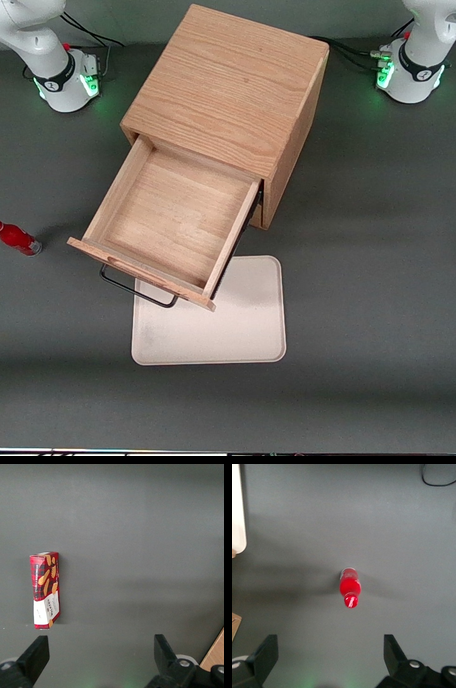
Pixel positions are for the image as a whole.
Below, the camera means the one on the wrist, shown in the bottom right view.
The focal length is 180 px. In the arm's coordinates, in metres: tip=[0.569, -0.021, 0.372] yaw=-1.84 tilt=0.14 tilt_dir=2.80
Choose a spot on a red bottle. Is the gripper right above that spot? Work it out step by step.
Red bottle: pixel (349, 587)
Where the gripper would land: (338, 558)
Error right in the picture ≈ 0.027 m
Error up in the picture ≈ -0.041 m
Picture right, in the arm's axes = (cos(yaw), sin(yaw)) = (cos(-1.84), sin(-1.84)) = (-0.266, -0.964)
Picture up, in the arm's axes = (-sin(yaw), cos(yaw)) = (0.964, -0.266)
Move = error right × picture right + error up × picture up = 0.027 × (-0.266, -0.964) + (-0.041) × (0.964, -0.266) = (-0.047, -0.015) m
Goal = tip + move = (0.569, -0.021) + (-0.047, -0.015) = (0.522, -0.036) m
Length of the move = √((-0.047)² + (-0.015)²) = 0.049 m
Lined up (within 0.02 m)? 0.049 ≥ 0.02, so no
